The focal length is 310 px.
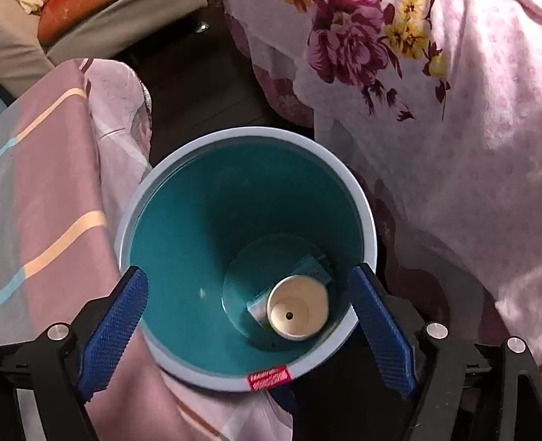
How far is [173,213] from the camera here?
0.329m

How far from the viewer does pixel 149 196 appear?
11.38 inches

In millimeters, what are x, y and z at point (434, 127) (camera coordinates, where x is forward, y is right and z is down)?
(205, 127, -68)

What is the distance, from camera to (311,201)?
336mm

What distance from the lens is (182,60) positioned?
108.1 cm

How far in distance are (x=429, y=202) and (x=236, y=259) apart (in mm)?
310

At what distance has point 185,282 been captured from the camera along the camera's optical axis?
1.192ft

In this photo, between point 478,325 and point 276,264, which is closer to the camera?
point 478,325

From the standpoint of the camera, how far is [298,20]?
309mm

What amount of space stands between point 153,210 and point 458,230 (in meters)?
0.282

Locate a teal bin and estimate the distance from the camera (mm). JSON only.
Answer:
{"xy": [179, 257], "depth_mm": 358}

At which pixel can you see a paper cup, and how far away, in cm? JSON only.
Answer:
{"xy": [299, 307], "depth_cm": 35.2}

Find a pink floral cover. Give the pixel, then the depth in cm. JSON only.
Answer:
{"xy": [479, 92], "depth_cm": 14.8}

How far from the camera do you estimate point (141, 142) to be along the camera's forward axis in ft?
1.710

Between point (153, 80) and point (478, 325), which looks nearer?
point (478, 325)

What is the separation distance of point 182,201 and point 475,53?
30.9 centimetres

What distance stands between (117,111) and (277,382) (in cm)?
45.5

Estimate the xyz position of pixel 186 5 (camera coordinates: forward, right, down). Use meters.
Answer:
(0.914, -0.309, -0.799)

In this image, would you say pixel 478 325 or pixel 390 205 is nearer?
pixel 478 325

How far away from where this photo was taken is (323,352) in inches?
8.07
